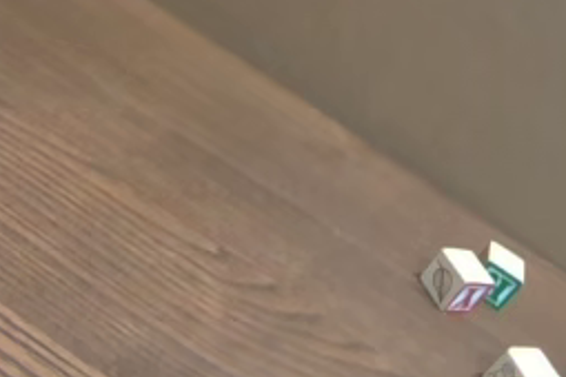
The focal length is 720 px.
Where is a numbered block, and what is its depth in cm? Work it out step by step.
Location: (453, 278)
Endpoints: (437, 257), (476, 302)
Apparent span = √((476 − 437)² + (302 − 257)²) = 60 px
Physical span ≈ 3.9 cm
Depth = focal length × physical span ÷ apparent span = 720 × 3.9 ÷ 60 = 46.8 cm
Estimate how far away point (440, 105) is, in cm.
62.4
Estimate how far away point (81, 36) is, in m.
0.526
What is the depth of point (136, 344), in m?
0.322
